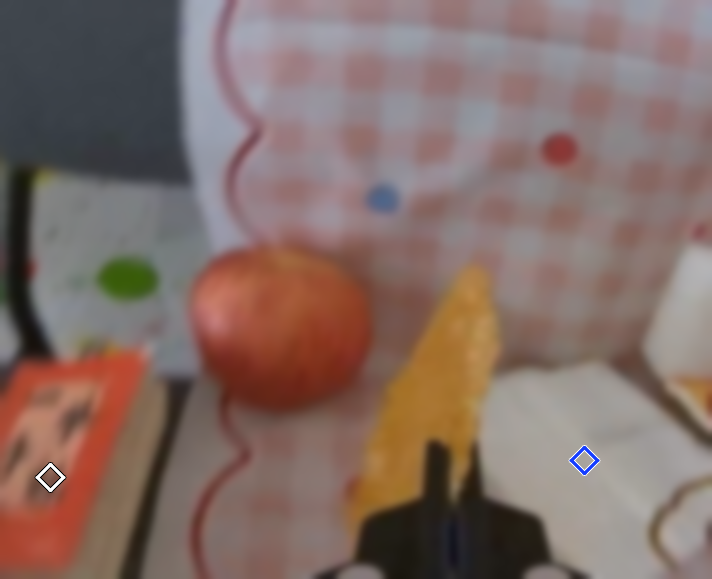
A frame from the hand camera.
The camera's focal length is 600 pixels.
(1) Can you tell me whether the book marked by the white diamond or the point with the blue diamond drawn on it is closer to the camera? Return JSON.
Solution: {"estimate": "book marked by the white diamond"}
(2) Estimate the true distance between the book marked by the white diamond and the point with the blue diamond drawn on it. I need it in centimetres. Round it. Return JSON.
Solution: {"estimate_cm": 22}
